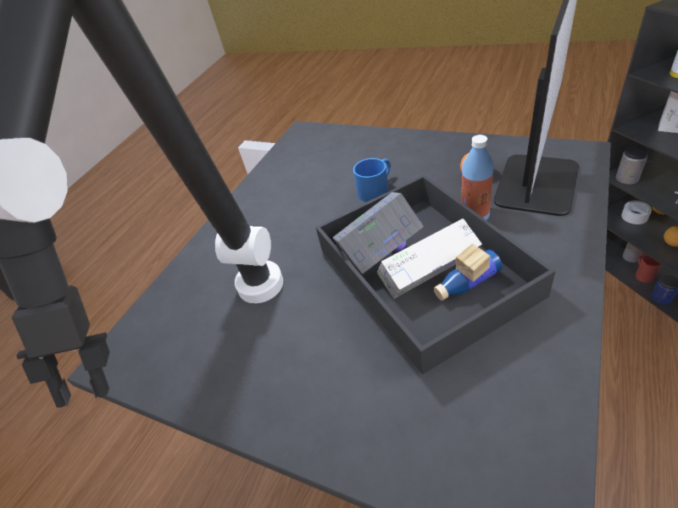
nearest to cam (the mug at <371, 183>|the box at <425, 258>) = box
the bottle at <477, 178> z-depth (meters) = 0.962
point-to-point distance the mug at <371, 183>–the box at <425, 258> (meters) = 0.309
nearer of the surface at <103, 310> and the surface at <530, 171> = surface at <530, 171>
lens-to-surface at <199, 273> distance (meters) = 1.086
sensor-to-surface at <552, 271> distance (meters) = 0.822
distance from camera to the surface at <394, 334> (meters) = 0.842
